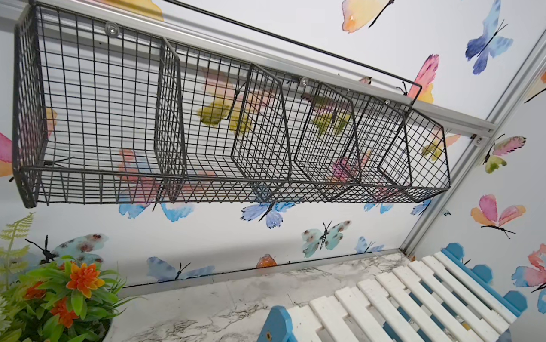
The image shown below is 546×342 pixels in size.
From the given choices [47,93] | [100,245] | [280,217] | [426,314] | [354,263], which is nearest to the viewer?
[426,314]

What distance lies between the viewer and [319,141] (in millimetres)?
540

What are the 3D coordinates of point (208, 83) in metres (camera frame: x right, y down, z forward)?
(-0.086, -0.107, 0.400)

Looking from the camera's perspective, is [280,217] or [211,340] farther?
[280,217]

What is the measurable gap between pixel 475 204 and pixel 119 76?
874 millimetres

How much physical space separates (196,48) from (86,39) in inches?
4.29

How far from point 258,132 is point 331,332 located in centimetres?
31.6

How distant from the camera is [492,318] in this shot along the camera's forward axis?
0.964 ft

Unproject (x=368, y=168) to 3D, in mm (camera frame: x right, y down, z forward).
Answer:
(208, -2, 633)

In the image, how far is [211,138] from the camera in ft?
1.451

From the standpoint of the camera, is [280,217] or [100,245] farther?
[280,217]

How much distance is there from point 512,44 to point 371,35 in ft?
1.316

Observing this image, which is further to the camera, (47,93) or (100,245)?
(100,245)

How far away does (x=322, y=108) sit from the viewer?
502 mm

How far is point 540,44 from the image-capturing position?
2.249 ft

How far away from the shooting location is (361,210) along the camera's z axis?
2.402ft

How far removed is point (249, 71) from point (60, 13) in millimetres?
199

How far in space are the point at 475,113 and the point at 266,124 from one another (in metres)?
0.575

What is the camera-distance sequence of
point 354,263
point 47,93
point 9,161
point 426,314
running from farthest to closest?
1. point 354,263
2. point 9,161
3. point 47,93
4. point 426,314

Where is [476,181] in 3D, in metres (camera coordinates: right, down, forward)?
(0.557, 0.030, 0.791)

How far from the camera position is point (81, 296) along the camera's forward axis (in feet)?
0.867

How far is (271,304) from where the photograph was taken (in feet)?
1.849

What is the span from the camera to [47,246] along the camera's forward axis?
0.415 metres
